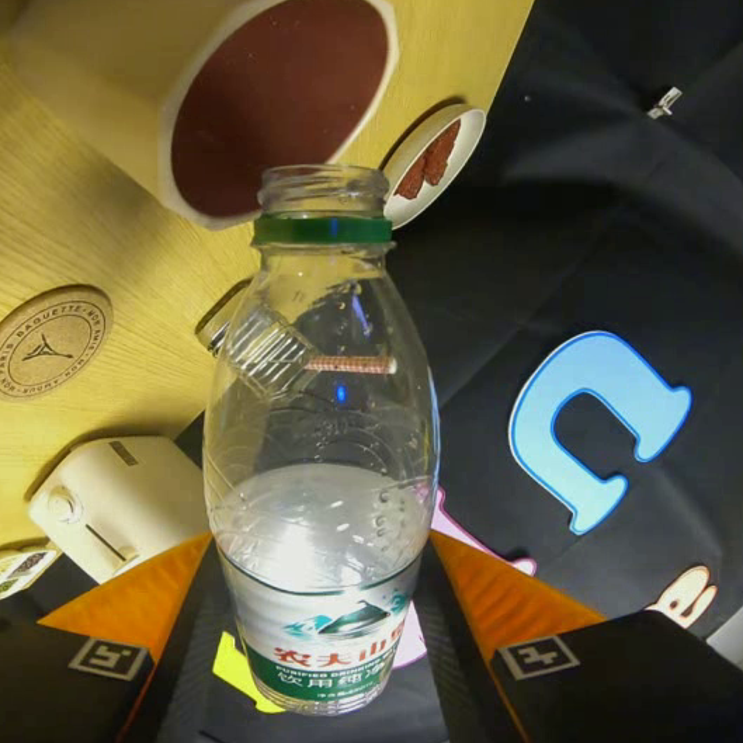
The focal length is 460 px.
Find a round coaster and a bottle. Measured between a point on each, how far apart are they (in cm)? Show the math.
Round coaster: pixel (44, 342), depth ~ 23.5 cm
Bottle: pixel (322, 445), depth ~ 9.5 cm
Offset across the image ~ 16.9 cm
Depth offset = 23.5 - 9.5 = 14.0 cm
Distance = sqrt(offset across the image**2 + depth offset**2) = sqrt(16.9**2 + 14.0**2) = 21.9 cm
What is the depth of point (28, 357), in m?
0.23
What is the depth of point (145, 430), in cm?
47.5
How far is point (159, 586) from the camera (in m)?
0.10
